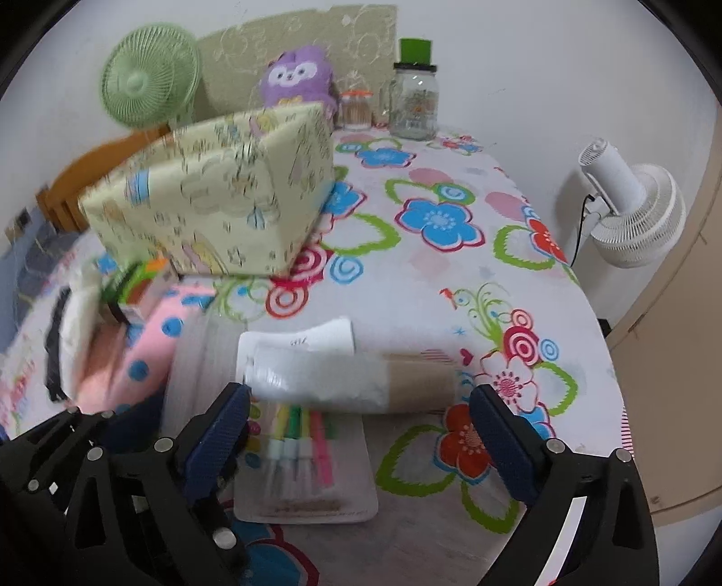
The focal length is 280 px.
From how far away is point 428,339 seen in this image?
15.8 cm

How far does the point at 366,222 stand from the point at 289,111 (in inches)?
5.51

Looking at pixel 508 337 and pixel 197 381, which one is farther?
pixel 508 337

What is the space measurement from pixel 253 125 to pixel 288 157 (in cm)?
13.5

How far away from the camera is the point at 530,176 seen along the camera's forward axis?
524mm

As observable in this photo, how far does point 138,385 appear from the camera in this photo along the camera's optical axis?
0.385ft

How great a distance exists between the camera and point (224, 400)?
0.090 metres

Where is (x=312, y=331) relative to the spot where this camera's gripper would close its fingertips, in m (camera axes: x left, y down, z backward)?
(0.028, -0.023, -0.033)

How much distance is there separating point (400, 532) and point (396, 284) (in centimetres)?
14.8

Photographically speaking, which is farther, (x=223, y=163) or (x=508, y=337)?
(x=508, y=337)

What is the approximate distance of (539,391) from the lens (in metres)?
0.130

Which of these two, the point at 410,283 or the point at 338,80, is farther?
the point at 338,80

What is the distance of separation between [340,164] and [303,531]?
1.210 feet

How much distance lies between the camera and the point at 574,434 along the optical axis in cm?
11.1

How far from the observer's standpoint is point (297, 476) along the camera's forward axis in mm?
110

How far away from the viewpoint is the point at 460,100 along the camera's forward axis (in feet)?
1.398

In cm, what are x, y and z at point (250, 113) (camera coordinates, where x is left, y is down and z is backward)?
(11.1, -20.0, -21.6)

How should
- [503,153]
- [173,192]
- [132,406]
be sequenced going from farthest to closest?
[503,153] → [173,192] → [132,406]

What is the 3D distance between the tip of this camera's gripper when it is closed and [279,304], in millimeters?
82

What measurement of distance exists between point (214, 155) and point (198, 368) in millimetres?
119

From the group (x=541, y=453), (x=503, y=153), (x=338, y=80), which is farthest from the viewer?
(x=503, y=153)

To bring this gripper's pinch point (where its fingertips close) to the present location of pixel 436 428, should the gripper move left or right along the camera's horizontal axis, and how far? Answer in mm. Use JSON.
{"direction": "right", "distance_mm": 37}

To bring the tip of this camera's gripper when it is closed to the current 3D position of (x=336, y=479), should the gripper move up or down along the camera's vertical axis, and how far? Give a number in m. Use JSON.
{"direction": "down", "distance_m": 0.041}

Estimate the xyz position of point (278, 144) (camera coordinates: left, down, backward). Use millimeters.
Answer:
(46, -94, -134)

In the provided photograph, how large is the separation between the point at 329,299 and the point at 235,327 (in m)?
0.063

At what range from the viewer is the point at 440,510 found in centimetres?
9.8

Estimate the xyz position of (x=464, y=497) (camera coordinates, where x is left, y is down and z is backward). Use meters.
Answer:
(-0.049, 0.087, -0.101)
